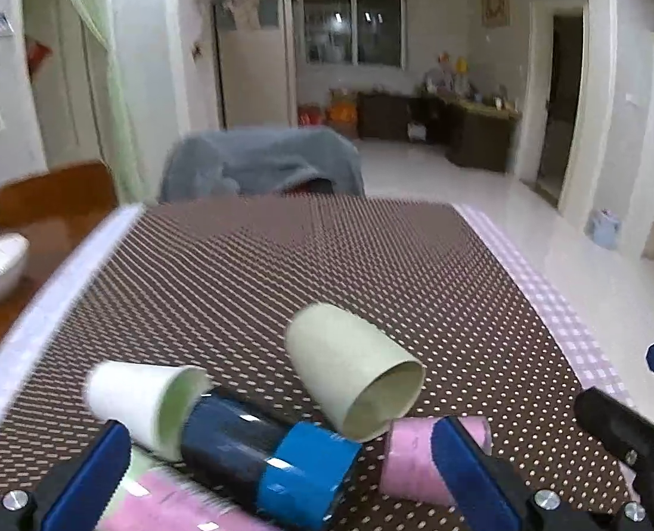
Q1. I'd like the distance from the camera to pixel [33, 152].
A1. Pixel [33, 152] sits about 1.097m away.

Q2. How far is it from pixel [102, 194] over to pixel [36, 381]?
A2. Best guess: 0.585m.

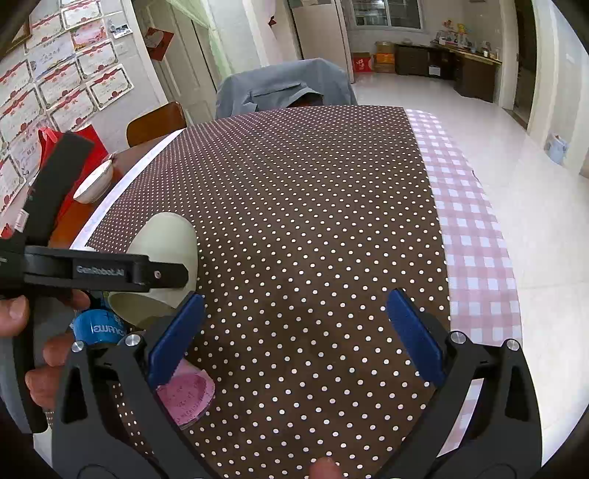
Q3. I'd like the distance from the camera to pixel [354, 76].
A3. Pixel [354, 76] sits about 3.334m away.

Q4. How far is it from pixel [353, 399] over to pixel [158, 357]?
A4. Best guess: 0.135m.

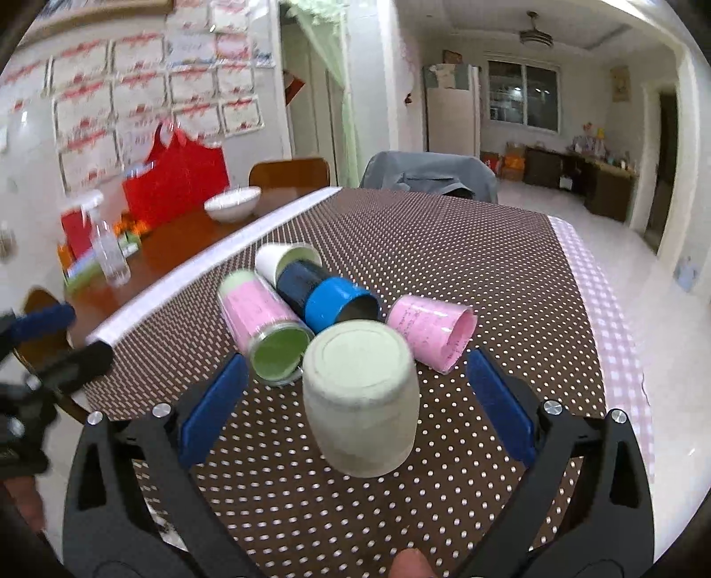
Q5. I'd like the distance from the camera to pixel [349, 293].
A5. Pixel [349, 293] sits about 0.268m away.

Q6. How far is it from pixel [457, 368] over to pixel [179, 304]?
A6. Best guess: 0.404m.

